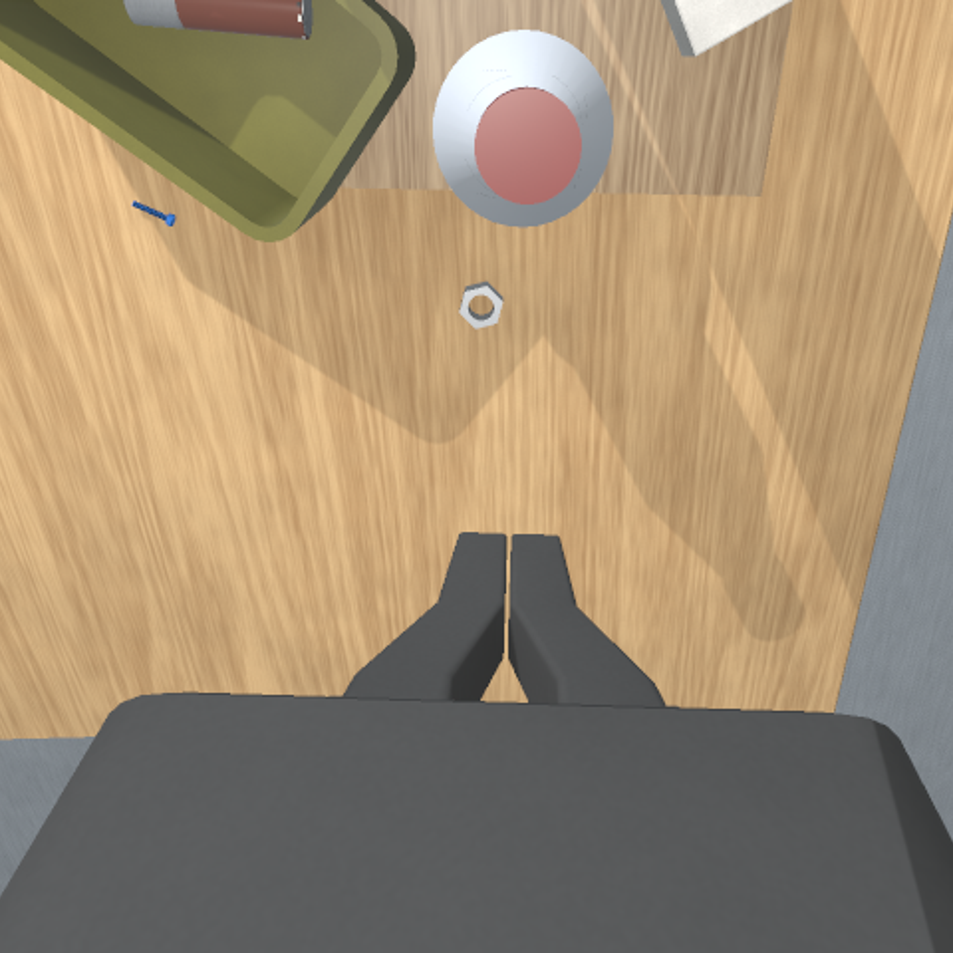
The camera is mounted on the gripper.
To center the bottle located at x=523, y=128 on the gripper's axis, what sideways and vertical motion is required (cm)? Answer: Right: 0.2 cm, up: 5.7 cm
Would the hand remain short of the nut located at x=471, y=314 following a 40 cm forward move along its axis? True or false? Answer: False
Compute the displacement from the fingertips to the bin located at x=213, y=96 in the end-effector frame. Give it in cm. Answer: Left: 13.4 cm, up: 5.3 cm, forward: 26.5 cm
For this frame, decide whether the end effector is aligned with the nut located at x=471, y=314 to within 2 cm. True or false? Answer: False
